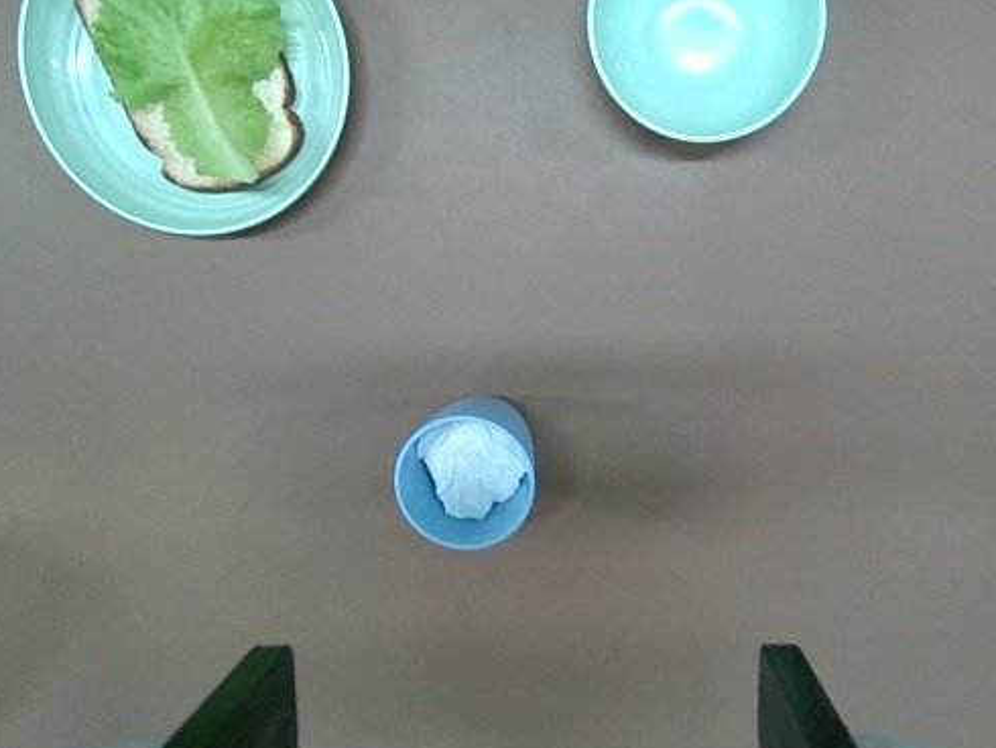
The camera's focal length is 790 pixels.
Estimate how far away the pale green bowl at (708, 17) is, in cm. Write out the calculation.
True size ≈ 13.5 cm
Edges: (588, 17), (826, 17)
Size in pixels = 826 - 588 = 238 px
Depth = focal length * true size / size in pixels = 790 * 13.5 / 238 = 44.8 cm
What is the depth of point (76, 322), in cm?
52.8
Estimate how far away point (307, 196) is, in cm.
51.3
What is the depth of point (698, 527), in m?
0.556
